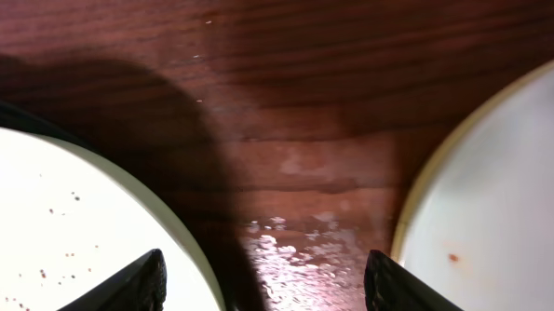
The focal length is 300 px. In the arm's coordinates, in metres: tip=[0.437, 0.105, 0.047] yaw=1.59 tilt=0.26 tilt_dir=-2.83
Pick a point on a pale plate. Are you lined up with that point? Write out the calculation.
Pale plate: pixel (479, 236)
Going straight down, the gripper lands at: (270, 215)
Offset right in the image ≈ 0.095 m
Offset up in the image ≈ -0.003 m
Image right, in the arm's axes = (cos(yaw), sin(yaw)) = (cos(1.59), sin(1.59)) = (-0.019, 1.000)
Image up, in the arm's axes = (-sin(yaw), cos(yaw)) = (-1.000, -0.019)
Move = offset right × image right + offset up × image up = 0.095 × (-0.019, 1.000) + (-0.003) × (-1.000, -0.019) = (0.001, 0.095) m
New position = tip + move = (0.437, 0.105) + (0.001, 0.095) = (0.438, 0.200) m
Distance to move = √(0.001² + 0.095²) = 0.095 m
Lined up (within 0.02 m)? 0.095 ≥ 0.02, so no
